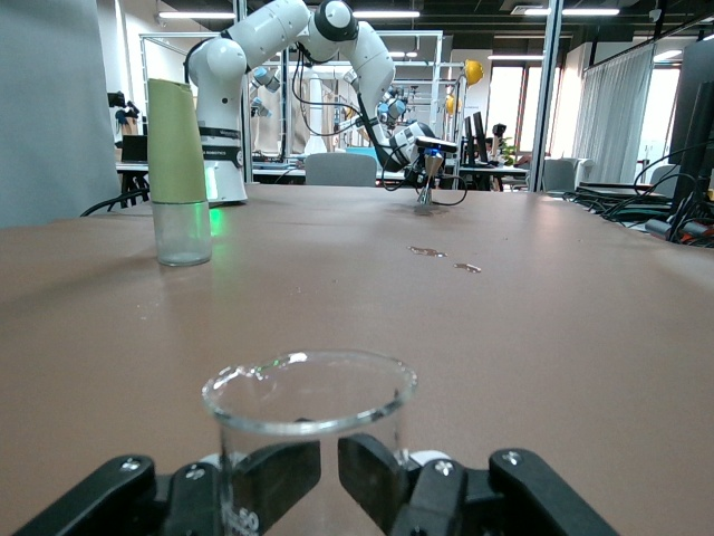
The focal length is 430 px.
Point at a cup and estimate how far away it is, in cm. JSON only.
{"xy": [314, 452], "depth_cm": 10.8}
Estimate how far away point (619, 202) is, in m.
1.238
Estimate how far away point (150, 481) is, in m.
0.101
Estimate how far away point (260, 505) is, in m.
0.097
